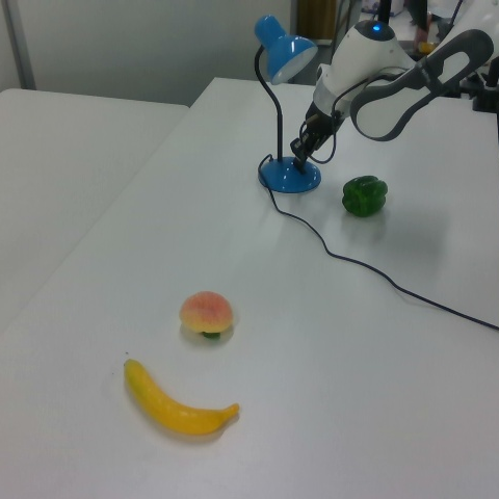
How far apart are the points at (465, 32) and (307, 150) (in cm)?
42.9
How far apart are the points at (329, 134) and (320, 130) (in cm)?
2.2
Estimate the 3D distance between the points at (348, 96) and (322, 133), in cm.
10.7
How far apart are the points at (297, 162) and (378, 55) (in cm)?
32.0
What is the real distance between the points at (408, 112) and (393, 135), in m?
0.052
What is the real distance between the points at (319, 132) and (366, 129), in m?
0.178
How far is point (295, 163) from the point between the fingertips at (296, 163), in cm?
1.7
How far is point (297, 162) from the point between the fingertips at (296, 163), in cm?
2.3
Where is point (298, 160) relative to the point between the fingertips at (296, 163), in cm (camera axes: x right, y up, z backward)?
0.1, 0.3, 2.8
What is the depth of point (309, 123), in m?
1.265
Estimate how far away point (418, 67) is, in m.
1.010
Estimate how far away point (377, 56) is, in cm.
110.7
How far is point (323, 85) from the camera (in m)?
1.193
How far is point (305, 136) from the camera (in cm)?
128.6
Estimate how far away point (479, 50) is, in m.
0.959
